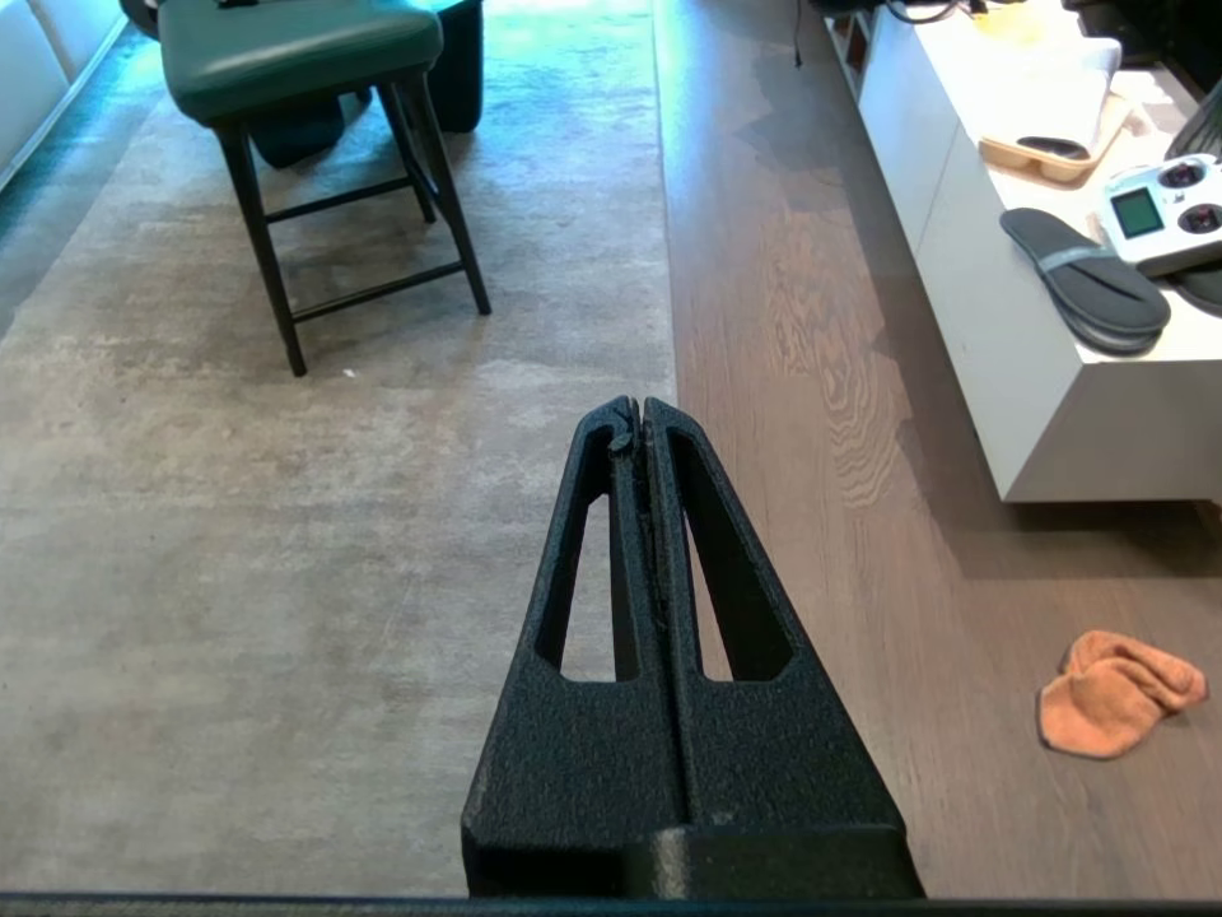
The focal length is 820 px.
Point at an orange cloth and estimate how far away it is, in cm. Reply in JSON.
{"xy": [1122, 685], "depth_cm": 112.0}
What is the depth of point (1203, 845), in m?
1.02
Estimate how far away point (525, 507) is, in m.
1.42
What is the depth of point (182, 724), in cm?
121.7
